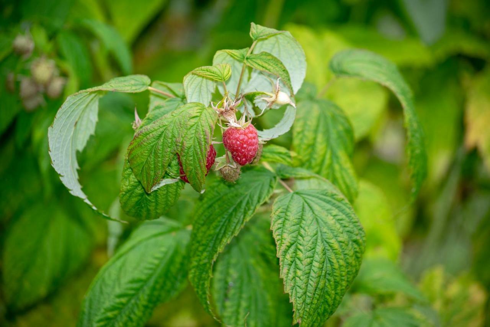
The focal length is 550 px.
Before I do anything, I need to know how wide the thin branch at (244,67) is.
Somewhere near 0.1 inches.
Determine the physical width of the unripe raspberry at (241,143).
Approximately 0.7 inches.
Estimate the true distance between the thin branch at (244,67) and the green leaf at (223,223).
Just about 3.3 inches.
